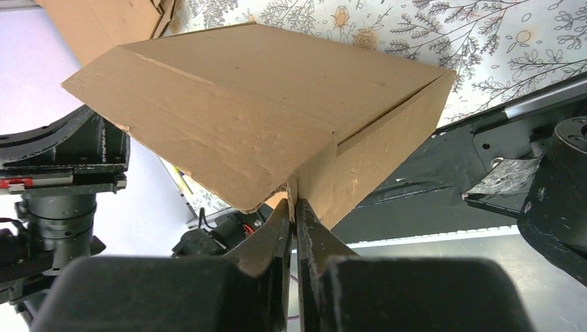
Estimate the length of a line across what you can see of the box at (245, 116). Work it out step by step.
Physical span: about 27.4 cm
Edge pixels: (73, 75), (408, 155)
Apparent span = sqrt((408 - 73)^2 + (155 - 75)^2) = 344 px
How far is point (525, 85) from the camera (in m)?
0.249
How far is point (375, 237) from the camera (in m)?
0.432
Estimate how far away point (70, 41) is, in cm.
78.6
